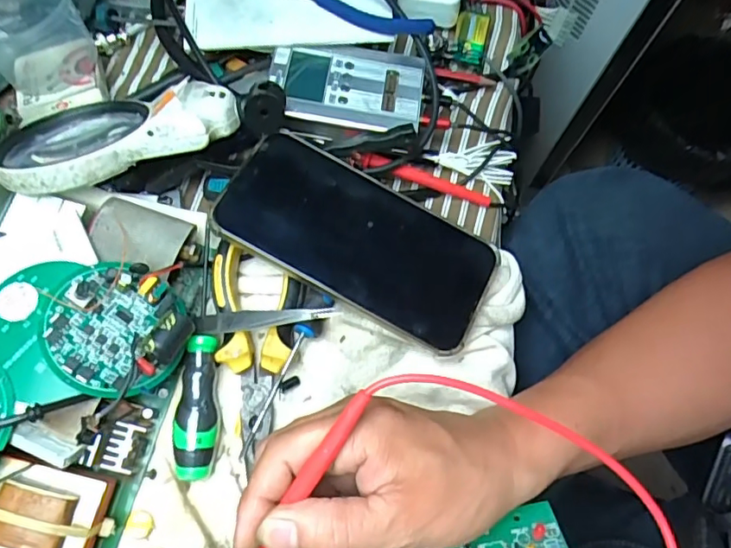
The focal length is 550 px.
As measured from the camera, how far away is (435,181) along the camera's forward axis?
1.236 feet

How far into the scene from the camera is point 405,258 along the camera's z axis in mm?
329

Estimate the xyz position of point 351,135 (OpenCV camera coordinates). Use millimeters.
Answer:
(-9, -90, 358)

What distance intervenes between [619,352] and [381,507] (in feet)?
0.573

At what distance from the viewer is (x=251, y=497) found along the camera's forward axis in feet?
0.789

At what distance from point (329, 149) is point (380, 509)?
21.6cm

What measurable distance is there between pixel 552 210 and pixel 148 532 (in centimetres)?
33.9

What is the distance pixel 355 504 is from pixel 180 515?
11.7cm

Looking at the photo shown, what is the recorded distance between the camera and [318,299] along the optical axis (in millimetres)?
319

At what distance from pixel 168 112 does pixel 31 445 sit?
0.610 feet

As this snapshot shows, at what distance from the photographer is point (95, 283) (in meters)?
0.292

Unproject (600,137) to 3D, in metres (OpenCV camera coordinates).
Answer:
(0.448, -0.260, 1.051)

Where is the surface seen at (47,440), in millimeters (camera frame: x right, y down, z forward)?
(-160, 84, 277)

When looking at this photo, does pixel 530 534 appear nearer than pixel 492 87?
Yes

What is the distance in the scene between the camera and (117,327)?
0.293 meters

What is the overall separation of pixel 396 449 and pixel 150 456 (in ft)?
0.512

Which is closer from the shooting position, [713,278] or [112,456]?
[112,456]

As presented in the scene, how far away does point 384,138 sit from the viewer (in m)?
0.351

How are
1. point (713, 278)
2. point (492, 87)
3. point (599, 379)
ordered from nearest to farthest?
point (599, 379) → point (713, 278) → point (492, 87)

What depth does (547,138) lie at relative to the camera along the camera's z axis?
85.9 centimetres

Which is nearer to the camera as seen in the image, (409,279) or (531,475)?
(531,475)

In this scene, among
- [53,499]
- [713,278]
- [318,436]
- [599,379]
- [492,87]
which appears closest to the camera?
[318,436]

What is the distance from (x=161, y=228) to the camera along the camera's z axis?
31.8cm
